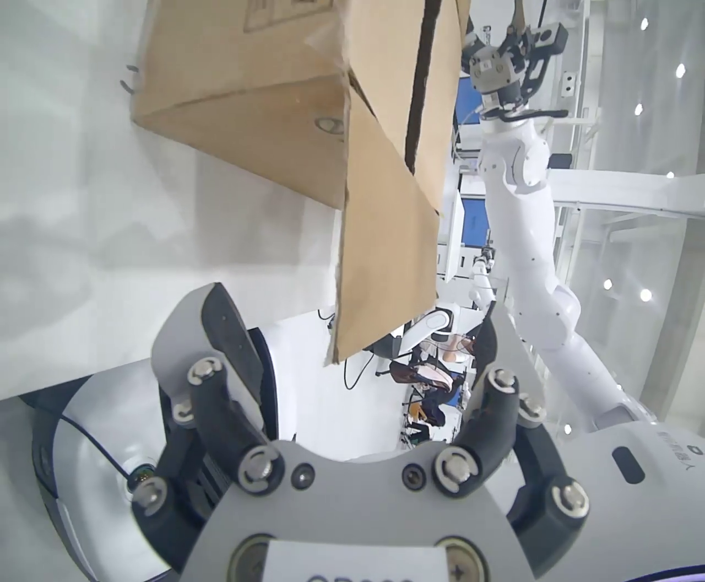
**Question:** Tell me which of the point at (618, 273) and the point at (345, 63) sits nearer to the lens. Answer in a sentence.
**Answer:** The point at (345, 63) sits closer.

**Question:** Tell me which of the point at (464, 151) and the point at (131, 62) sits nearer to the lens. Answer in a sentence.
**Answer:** The point at (131, 62) sits closer.

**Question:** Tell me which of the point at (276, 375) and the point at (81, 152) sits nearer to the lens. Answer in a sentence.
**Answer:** The point at (81, 152) sits closer.

